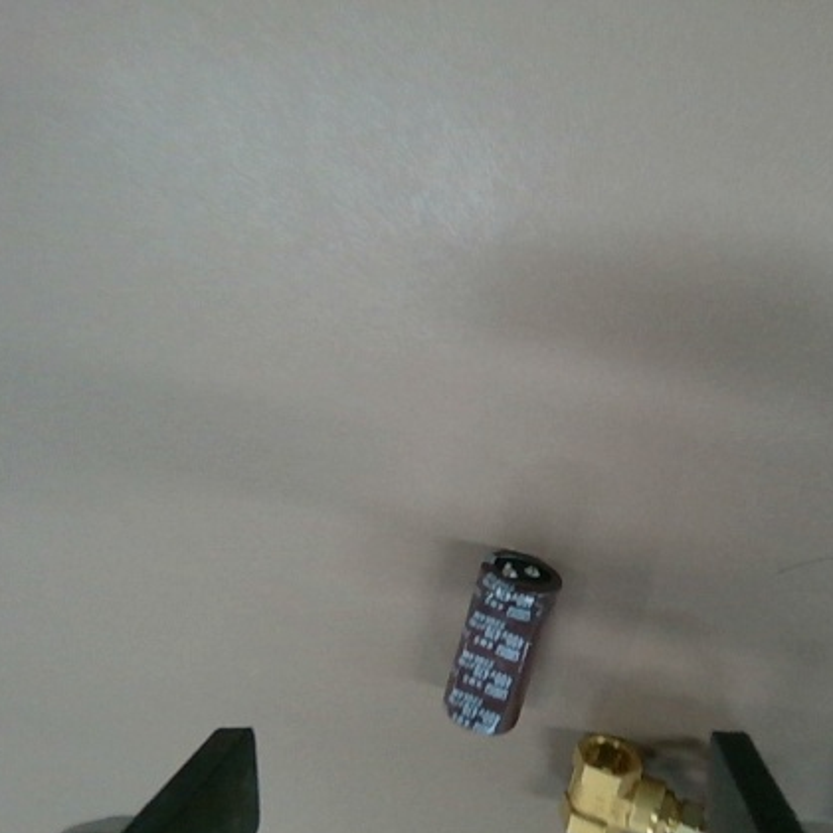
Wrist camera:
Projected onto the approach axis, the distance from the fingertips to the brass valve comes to 11.9 centimetres.
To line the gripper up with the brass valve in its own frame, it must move 6.8 centimetres down.
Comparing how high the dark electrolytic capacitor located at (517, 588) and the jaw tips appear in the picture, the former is higher.
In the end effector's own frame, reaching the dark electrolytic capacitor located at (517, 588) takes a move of 0.6 centimetres to the right, 1.8 centimetres up and 9.8 centimetres forward.
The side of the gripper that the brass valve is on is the right.
